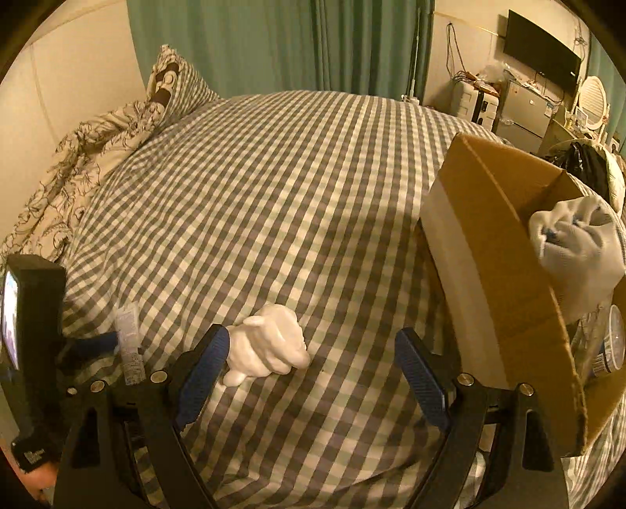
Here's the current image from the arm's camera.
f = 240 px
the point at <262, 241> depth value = 9.3 inches.
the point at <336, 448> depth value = 4.9 inches.
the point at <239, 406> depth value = 6.2 inches.
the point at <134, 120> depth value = 12.3 inches.
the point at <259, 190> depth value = 10.7 inches.
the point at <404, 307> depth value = 7.1 inches.
